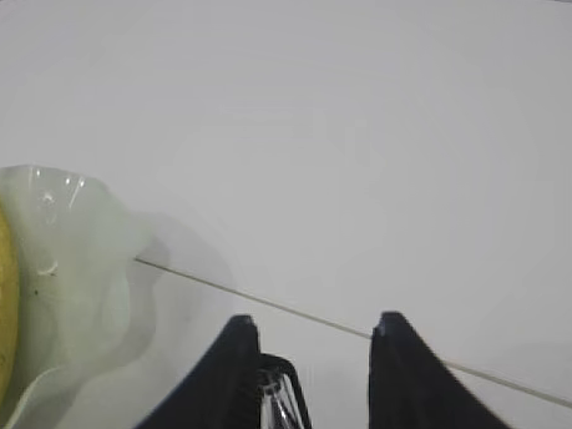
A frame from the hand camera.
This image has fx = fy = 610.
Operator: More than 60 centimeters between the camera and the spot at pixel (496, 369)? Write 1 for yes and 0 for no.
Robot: 0
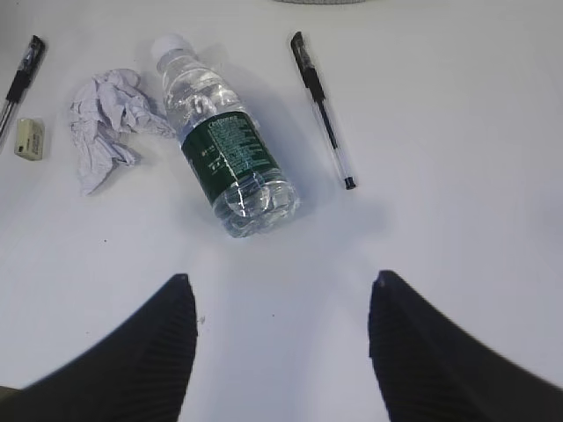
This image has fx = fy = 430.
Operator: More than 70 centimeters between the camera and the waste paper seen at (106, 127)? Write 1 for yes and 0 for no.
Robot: 0
